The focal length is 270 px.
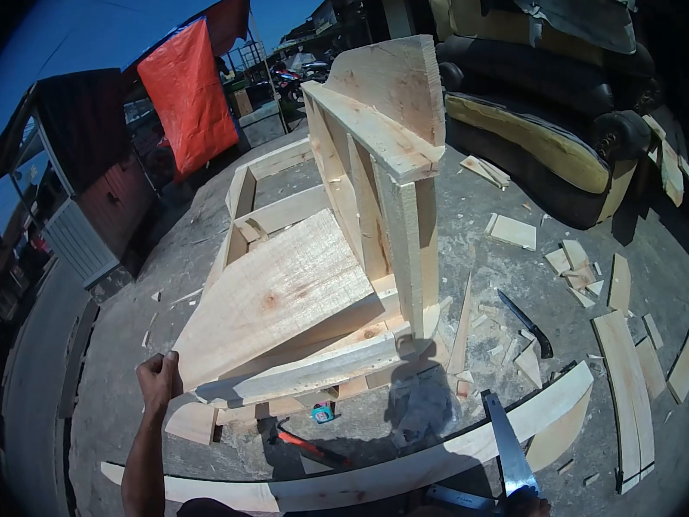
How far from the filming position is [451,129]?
1.419m

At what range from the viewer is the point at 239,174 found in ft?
5.492

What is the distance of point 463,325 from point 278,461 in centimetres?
68.9

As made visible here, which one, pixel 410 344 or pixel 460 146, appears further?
pixel 460 146

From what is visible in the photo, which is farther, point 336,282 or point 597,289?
point 597,289

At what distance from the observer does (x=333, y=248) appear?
1.318 ft

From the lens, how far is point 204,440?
604 millimetres

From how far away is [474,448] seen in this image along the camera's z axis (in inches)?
18.02

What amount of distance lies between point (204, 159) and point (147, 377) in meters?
2.466

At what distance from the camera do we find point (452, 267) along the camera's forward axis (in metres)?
0.890

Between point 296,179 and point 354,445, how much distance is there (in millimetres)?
1558

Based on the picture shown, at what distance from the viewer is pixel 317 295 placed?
402 millimetres

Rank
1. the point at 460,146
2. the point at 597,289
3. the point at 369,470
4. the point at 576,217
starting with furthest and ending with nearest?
1. the point at 460,146
2. the point at 576,217
3. the point at 597,289
4. the point at 369,470

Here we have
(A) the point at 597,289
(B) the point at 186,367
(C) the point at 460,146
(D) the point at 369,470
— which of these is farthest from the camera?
(C) the point at 460,146

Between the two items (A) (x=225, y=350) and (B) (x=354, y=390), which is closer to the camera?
(A) (x=225, y=350)

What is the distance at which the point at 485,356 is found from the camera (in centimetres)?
64.3

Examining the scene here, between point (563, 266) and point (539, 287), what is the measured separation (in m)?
0.156

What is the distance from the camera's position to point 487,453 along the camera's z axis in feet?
1.426

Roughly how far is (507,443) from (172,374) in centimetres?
74.9

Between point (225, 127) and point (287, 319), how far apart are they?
2.520 meters

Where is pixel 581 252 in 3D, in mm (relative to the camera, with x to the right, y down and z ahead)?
(890, -31, 695)

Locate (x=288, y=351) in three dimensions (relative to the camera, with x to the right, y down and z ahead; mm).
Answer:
(-143, 235, 634)

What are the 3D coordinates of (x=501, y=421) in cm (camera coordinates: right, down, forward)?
(38.8, 40.1, 47.5)
